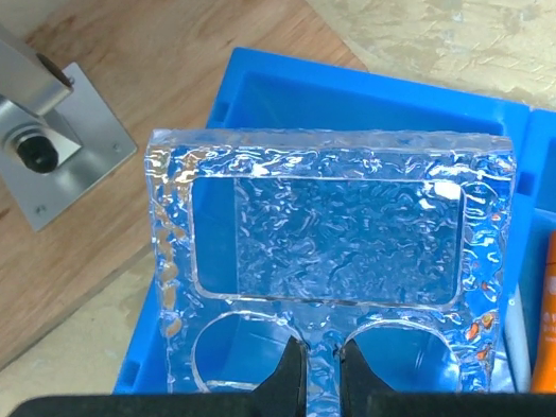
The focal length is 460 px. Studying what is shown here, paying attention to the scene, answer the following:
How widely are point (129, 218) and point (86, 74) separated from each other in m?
0.128

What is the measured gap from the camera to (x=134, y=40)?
0.390 metres

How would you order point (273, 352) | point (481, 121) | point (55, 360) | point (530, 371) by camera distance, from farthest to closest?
point (55, 360) > point (530, 371) > point (481, 121) > point (273, 352)

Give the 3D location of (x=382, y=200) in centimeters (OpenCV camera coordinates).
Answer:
(2.8, -0.2, 11.9)

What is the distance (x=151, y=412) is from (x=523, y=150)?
209mm

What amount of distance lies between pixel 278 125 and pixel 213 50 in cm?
12.6

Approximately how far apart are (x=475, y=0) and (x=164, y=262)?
12.78 inches

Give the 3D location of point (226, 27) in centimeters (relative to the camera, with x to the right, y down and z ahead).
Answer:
(-3.9, -14.1, 37.2)

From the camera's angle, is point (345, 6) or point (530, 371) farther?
point (345, 6)

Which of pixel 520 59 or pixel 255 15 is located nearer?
pixel 520 59

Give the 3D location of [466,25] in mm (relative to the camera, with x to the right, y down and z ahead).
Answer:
(142, -138, 338)

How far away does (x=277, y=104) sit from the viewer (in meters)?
0.263

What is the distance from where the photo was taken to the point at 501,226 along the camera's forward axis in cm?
11.3

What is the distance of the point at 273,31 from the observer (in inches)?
14.25

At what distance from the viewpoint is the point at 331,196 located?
12.3cm

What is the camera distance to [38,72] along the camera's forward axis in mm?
307

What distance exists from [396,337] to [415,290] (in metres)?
0.015

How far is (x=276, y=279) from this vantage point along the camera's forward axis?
0.429 feet

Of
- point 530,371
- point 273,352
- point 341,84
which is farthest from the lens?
point 530,371

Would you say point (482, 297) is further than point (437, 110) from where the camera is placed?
No

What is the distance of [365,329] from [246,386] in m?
0.041

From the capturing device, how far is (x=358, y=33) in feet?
1.175

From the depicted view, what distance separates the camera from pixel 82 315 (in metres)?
0.360
